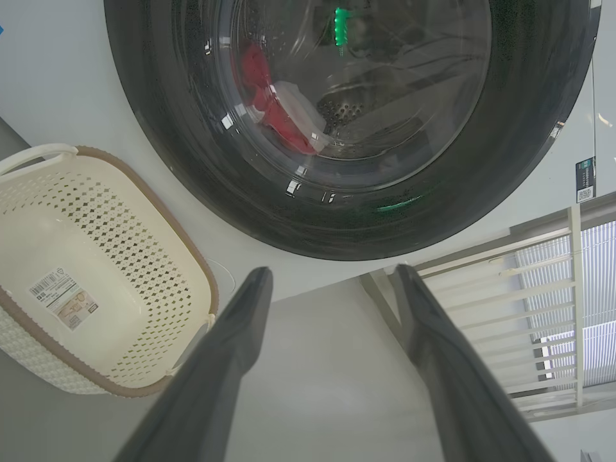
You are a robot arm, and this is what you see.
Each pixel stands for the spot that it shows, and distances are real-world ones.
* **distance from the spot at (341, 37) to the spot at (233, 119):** 16.9 cm
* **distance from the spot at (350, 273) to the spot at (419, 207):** 18.0 cm
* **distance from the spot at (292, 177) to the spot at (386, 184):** 12.9 cm
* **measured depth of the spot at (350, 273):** 52.2 cm
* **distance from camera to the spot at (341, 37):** 37.5 cm
